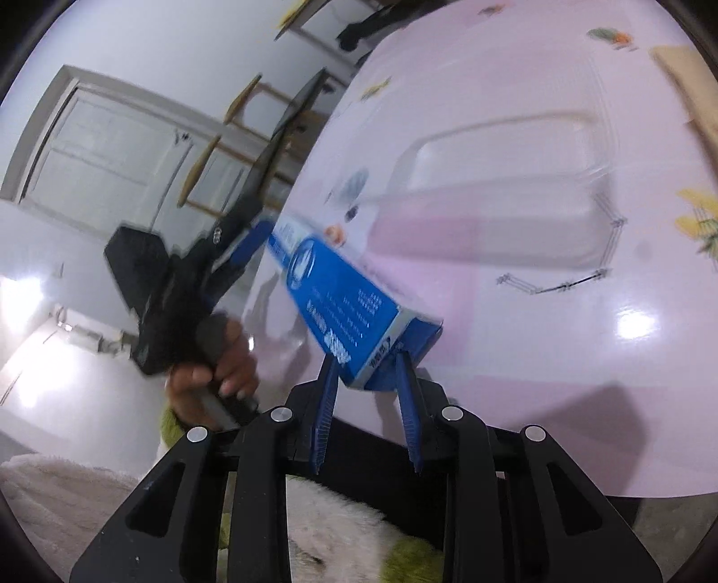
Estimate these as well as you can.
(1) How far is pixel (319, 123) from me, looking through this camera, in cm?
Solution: I'd say 112.0 cm.
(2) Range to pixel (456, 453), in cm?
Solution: Roughly 6.4 cm from the viewpoint.
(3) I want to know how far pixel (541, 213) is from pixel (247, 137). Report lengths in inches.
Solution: I get 61.3 in.
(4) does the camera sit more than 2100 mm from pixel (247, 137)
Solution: No
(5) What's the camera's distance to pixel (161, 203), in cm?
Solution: The camera is 122.0 cm from pixel (161, 203).
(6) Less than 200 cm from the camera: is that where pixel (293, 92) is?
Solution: Yes
